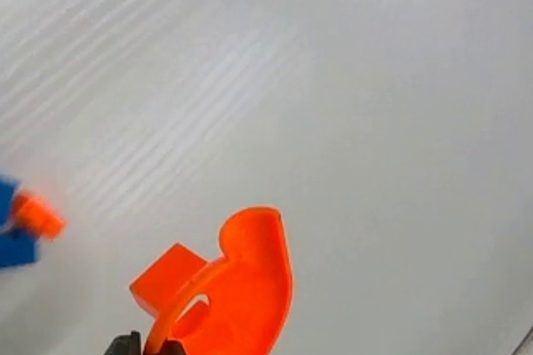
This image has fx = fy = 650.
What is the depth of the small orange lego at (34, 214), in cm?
20.5
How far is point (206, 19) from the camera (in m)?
0.234
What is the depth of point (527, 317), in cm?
40.9
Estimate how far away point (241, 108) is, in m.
0.253
